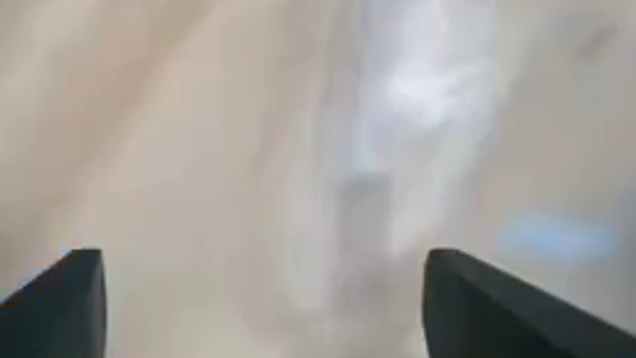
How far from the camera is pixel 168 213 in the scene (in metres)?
0.268

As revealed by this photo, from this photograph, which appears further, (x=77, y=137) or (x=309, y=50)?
(x=309, y=50)

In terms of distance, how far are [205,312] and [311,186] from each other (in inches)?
2.30

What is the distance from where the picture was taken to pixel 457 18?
320 mm

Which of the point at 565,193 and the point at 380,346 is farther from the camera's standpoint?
the point at 565,193

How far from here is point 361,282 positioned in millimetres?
288

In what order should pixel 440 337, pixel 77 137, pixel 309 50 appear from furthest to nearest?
pixel 309 50 > pixel 77 137 > pixel 440 337

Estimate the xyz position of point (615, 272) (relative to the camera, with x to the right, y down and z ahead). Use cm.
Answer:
(10.9, 3.5, 32.5)

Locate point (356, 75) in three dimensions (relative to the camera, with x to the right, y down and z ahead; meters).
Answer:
(0.013, -0.038, 0.301)

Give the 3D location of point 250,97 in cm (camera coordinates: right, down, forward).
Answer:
(-2.5, -2.9, 28.5)

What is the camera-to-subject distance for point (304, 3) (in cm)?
29.8

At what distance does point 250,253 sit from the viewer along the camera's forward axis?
27.6cm

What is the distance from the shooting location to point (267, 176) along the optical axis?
282 mm

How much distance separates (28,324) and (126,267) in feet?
0.612

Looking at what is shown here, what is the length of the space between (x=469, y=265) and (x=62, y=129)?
18.9 cm

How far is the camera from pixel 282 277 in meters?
0.278

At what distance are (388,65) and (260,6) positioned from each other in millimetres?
53

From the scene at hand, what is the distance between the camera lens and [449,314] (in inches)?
3.98

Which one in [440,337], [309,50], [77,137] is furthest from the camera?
[309,50]

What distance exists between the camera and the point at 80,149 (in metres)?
0.261

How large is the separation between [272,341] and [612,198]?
147 millimetres

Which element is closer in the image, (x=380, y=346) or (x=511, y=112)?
(x=380, y=346)

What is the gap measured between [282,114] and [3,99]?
0.097 meters
